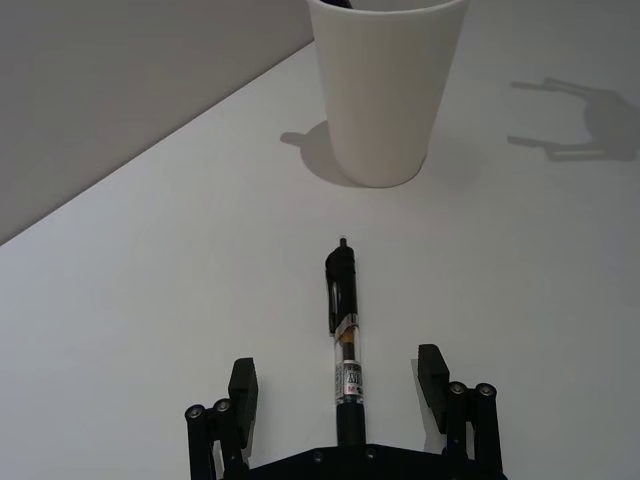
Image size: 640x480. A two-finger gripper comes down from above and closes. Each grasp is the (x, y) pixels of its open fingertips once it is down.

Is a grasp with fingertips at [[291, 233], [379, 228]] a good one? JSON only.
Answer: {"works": false, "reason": "misses"}

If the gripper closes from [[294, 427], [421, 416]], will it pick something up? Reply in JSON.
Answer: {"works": false, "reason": "slips"}

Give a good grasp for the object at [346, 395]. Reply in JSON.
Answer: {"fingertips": [[292, 276], [388, 270]]}

